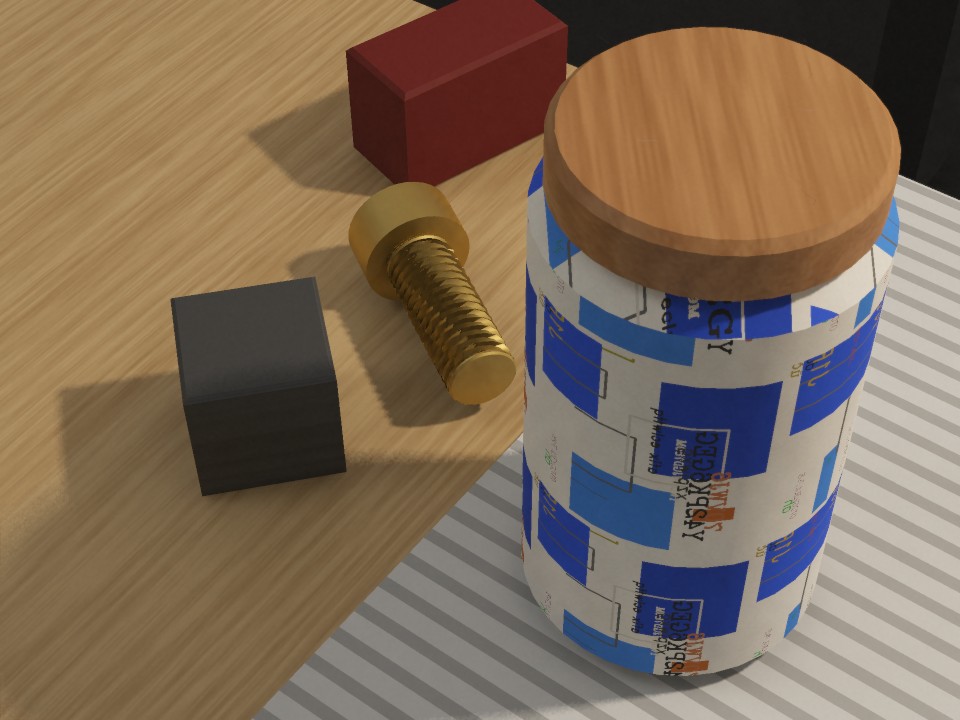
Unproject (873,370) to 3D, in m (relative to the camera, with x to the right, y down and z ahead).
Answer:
(0.108, 0.003, 0.451)

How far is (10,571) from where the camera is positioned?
409mm

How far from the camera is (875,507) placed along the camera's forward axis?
418mm

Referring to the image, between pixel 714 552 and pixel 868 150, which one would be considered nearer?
pixel 868 150

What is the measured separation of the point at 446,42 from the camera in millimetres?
491

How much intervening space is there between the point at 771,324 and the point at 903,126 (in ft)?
5.031

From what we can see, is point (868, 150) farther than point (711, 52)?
No

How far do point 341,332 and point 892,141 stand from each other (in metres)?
0.201

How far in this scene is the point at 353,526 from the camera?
0.418 meters

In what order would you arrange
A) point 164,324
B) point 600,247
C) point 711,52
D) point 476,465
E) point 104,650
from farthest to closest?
point 164,324
point 476,465
point 104,650
point 711,52
point 600,247

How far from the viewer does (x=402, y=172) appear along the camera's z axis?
1.632 ft

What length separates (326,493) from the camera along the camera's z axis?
425 millimetres

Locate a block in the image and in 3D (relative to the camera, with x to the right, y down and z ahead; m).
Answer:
(455,87), at (-0.007, -0.080, 0.484)

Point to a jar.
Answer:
(697, 339)

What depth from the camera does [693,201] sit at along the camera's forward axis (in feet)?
0.958

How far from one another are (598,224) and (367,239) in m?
0.171

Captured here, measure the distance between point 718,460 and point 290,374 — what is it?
0.125 meters

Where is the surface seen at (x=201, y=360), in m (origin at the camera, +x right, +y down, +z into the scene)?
(-0.069, 0.000, 0.406)

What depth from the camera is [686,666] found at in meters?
0.375
